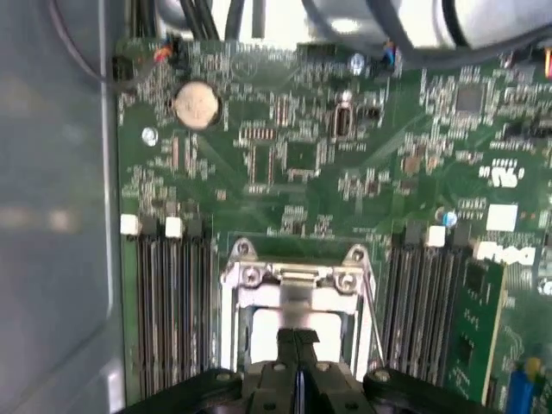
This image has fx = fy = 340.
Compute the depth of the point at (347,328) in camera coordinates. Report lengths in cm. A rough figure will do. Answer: about 17 cm
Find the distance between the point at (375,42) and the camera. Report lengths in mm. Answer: about 163 mm
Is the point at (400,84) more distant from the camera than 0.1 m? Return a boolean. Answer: true
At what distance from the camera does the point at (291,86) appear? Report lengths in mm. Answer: about 157 mm
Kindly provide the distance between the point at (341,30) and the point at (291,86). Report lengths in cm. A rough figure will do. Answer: about 4 cm
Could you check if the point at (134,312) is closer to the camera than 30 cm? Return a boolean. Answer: true
